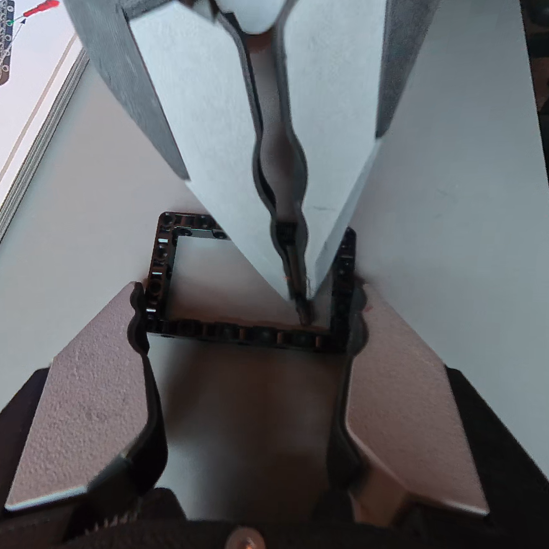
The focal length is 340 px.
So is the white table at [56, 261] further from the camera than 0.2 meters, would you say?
nope
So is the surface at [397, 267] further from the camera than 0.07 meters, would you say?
yep
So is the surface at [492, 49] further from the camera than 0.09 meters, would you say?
yep
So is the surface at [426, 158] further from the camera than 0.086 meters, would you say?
yep
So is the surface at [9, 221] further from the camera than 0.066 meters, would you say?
yep
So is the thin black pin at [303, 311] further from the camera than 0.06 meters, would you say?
yep
